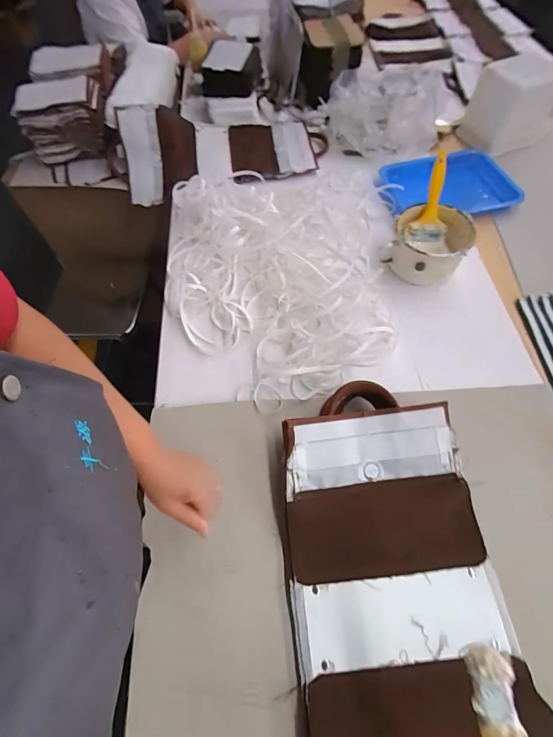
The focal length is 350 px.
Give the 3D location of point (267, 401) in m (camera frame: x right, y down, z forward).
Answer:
(-0.014, 0.055, 0.575)

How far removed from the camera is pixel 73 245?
1174 millimetres

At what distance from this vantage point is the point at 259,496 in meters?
0.500

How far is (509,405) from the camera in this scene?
22.37 inches

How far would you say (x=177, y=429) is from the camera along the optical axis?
548 mm

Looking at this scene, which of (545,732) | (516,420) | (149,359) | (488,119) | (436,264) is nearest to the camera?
(545,732)

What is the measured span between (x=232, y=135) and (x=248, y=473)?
0.974 m

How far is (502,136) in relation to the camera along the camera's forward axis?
2.712 feet

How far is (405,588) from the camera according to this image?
431 mm

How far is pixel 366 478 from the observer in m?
0.481

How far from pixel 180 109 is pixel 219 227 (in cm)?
70.1

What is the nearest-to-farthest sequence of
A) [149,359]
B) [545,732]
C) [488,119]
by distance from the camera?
1. [545,732]
2. [488,119]
3. [149,359]

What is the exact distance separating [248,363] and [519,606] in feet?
1.692

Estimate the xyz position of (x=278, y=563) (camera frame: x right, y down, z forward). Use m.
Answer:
(0.003, 0.261, 0.464)

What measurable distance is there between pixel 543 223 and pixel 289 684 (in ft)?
3.380

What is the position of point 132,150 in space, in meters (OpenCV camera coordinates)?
(-0.385, -0.580, 0.927)

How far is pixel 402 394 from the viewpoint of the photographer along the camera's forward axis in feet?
1.941

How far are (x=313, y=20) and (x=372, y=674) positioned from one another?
1.363 meters

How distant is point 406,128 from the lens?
0.865m

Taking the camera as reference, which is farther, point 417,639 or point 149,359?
point 149,359

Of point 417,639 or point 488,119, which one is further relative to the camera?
point 488,119

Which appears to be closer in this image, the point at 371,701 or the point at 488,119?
the point at 371,701

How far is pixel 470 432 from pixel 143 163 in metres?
1.010
